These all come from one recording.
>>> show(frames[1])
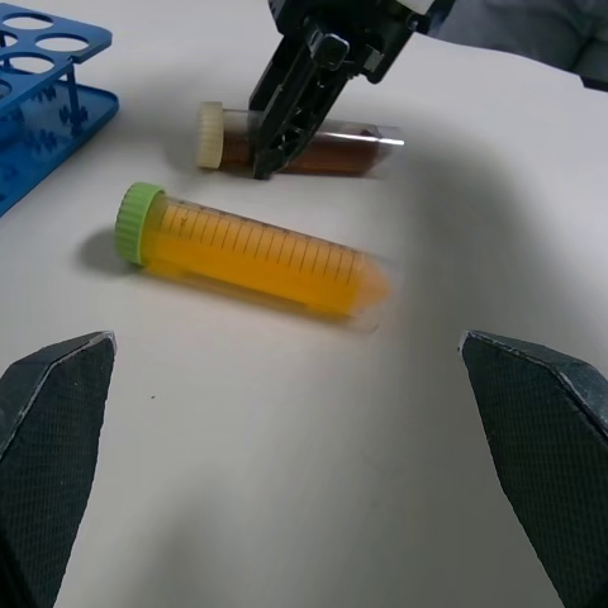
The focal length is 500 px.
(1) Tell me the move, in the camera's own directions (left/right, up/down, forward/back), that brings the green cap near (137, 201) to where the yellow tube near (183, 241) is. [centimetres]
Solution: 1.7 centimetres to the right, 1.5 centimetres down, 0.3 centimetres forward
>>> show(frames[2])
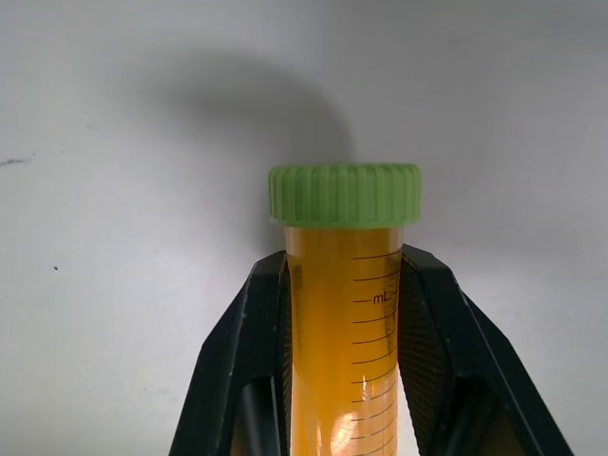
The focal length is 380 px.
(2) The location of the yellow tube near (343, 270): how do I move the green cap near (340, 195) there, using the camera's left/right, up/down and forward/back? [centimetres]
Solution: 0.1 centimetres to the right, 1.6 centimetres down, 0.4 centimetres forward
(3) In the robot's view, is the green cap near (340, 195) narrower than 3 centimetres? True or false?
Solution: true
